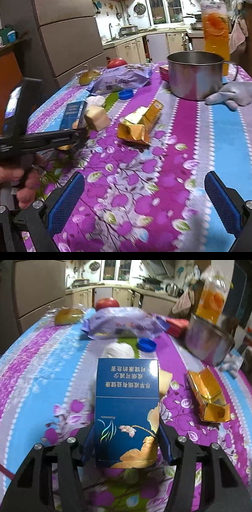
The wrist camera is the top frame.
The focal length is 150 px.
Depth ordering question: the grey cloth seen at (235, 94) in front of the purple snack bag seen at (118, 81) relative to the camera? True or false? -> True.
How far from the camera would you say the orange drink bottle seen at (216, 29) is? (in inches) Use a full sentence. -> The distance between the lens and the orange drink bottle seen at (216, 29) is 12.0 inches.
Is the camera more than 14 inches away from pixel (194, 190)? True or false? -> False.
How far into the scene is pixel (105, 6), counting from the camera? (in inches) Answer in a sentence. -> The distance between the camera and pixel (105, 6) comes out to 82.6 inches.
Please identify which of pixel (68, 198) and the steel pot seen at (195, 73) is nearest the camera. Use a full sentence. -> Looking at pixel (68, 198) and the steel pot seen at (195, 73), the camera sits closer to pixel (68, 198).
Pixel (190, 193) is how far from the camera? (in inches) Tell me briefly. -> Looking through the camera, pixel (190, 193) is about 6.1 inches away.
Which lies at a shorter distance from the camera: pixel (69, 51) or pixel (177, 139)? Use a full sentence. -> For pixel (69, 51) versus pixel (177, 139), closer to the camera is pixel (177, 139).
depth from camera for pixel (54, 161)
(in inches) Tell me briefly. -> The distance between the lens and pixel (54, 161) is 10.5 inches.
